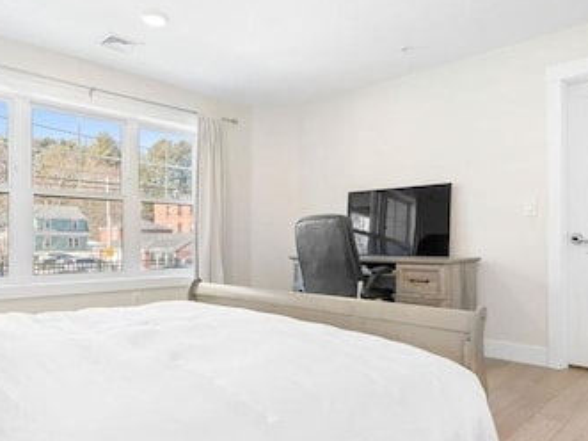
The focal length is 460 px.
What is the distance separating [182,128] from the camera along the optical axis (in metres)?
4.34

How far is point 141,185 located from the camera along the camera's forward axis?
408 cm

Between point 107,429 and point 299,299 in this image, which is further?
point 299,299

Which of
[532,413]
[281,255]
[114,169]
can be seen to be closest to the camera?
[532,413]

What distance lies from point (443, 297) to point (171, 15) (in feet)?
8.40

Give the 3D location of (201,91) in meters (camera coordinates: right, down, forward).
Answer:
(-0.88, -1.21, 4.37)

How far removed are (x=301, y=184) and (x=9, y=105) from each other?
271 centimetres

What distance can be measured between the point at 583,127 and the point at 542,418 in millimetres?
2056

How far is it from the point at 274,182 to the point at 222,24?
6.74 ft

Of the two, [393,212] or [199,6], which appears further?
[393,212]

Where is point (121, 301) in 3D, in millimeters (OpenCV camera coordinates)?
(-1454, 690, 3788)

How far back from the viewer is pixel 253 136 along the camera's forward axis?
16.0 feet

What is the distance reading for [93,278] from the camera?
3.69 meters

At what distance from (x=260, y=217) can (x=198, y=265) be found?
2.96 feet

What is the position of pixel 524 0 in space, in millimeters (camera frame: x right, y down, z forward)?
(1374, -1300, 2813)

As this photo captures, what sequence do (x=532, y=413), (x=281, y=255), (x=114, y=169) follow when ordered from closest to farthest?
(x=532, y=413) → (x=114, y=169) → (x=281, y=255)

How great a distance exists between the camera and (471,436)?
3.90ft

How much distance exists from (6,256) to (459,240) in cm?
347

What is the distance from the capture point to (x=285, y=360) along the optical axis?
1.18m

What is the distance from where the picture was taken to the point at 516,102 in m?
3.44

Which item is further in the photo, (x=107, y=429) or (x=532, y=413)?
(x=532, y=413)

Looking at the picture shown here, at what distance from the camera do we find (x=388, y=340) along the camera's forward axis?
154 cm

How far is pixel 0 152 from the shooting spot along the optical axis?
11.0 feet
